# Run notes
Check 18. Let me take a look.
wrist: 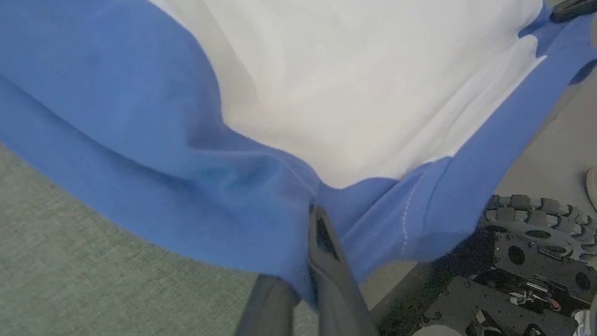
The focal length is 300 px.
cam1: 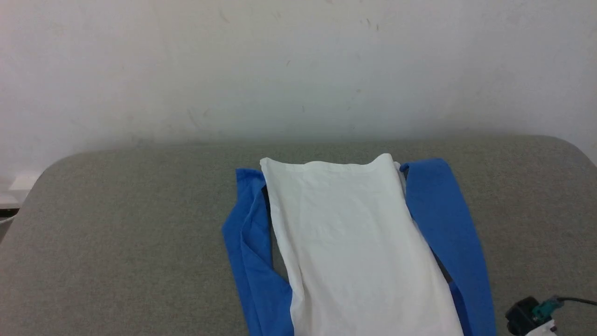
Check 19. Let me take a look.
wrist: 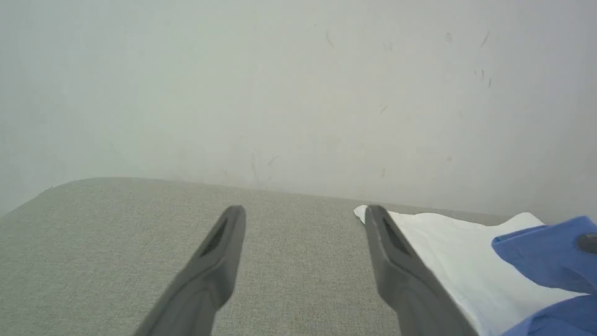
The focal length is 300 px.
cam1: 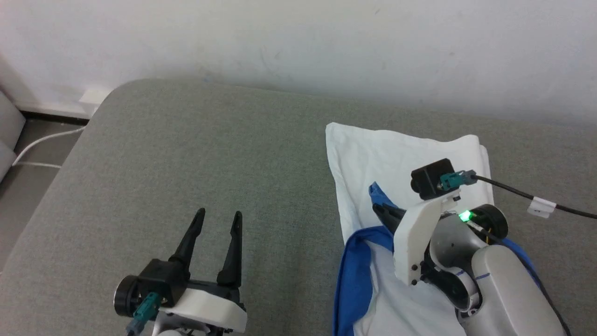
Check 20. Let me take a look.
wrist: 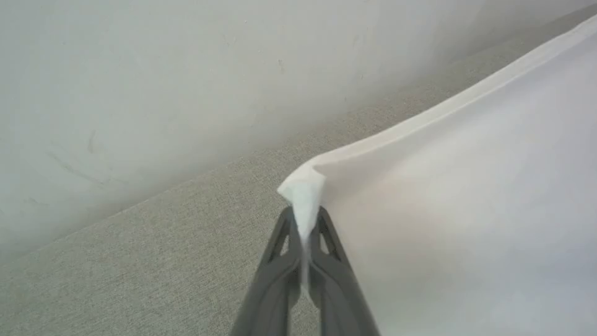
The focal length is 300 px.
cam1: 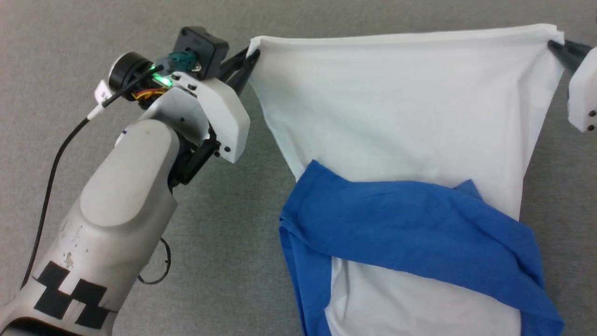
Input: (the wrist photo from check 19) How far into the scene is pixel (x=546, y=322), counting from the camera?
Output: About 19.8 cm.
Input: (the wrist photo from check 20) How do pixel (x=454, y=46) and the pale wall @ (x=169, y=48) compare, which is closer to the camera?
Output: The pale wall @ (x=169, y=48).
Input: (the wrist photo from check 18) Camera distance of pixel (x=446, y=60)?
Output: About 18.1 cm.
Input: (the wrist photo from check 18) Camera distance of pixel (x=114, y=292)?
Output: About 11.9 cm.
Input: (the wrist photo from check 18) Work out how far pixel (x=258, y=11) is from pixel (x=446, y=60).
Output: About 11.5 cm.
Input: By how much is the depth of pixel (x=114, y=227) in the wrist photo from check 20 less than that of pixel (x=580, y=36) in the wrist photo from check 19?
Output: 21.9 cm.
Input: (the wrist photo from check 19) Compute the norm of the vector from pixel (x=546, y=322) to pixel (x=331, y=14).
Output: About 49.4 cm.
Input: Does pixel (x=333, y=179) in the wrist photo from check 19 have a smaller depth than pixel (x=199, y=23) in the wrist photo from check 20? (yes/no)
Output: No.
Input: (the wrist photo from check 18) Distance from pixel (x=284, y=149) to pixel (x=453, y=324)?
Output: About 36.4 cm.
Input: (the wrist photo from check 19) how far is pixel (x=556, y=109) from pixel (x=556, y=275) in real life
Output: About 51.4 cm.
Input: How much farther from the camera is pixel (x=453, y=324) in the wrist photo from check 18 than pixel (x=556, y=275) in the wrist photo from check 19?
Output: 17.9 cm.
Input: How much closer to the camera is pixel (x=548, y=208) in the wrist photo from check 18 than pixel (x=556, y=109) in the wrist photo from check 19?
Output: 19.7 cm.
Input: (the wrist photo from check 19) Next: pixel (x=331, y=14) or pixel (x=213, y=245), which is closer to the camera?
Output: Pixel (x=213, y=245).
